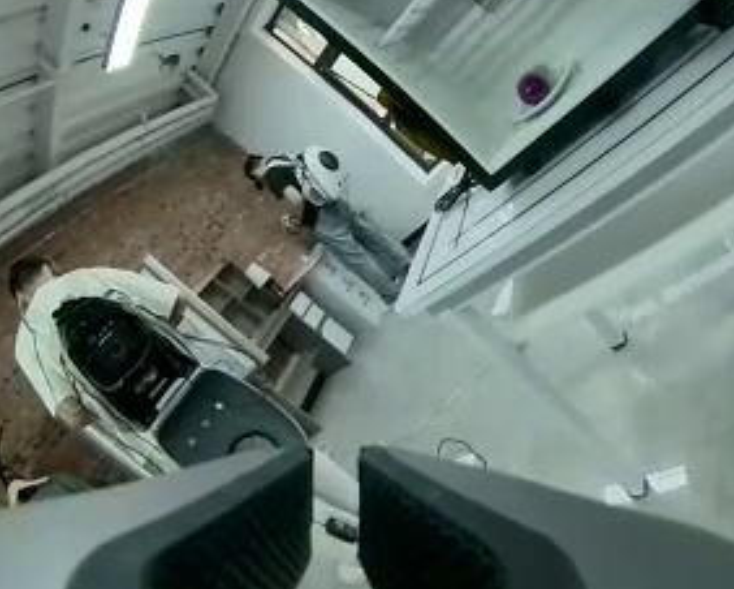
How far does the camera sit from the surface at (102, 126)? about 271 cm
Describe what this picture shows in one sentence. A tilted view past two dark gripper jaws shows a room with a white table holding a purple object, two people wearing equipment on their backs, shelving, and a reddish-brown brick wall.
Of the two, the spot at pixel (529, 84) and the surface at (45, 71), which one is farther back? the surface at (45, 71)
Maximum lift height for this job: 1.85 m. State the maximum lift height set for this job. The maximum lift height is 1.85 m.
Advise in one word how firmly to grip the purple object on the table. Gently
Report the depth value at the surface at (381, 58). about 53 cm
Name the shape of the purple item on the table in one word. Round
